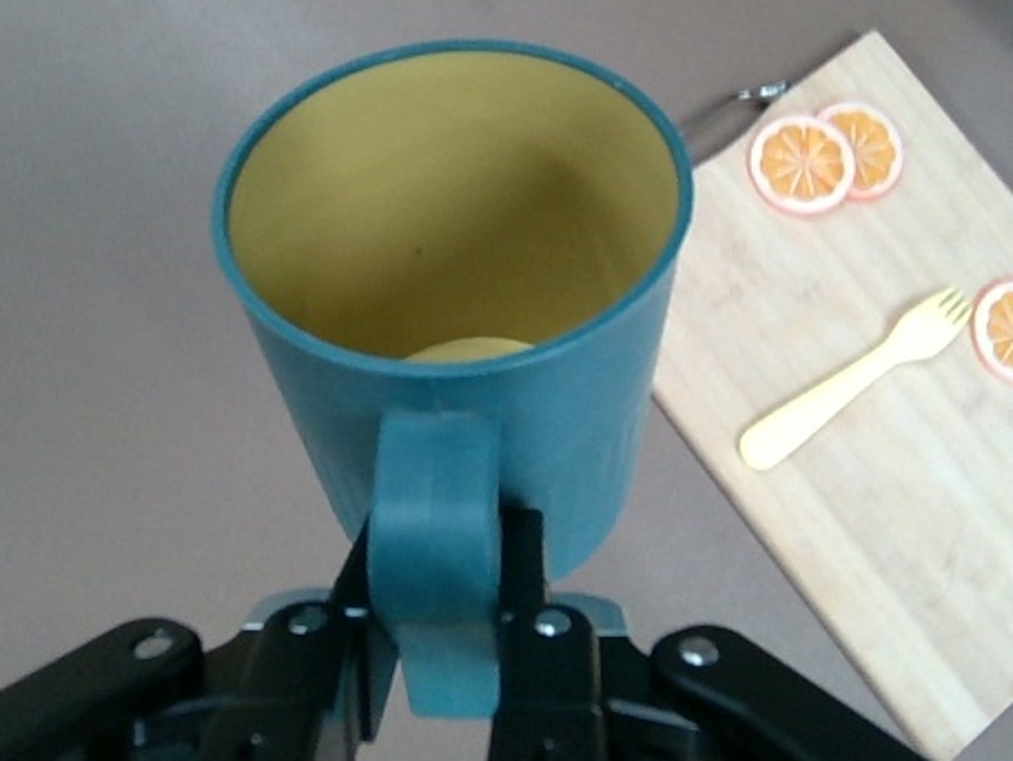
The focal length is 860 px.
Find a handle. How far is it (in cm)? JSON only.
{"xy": [781, 429], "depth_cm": 45.6}
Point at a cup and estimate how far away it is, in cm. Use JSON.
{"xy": [451, 222], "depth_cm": 18.9}
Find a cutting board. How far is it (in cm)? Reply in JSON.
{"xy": [969, 513], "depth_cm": 46.2}
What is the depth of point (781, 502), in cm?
45.5
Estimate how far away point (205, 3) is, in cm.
49.3
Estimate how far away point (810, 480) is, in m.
0.458
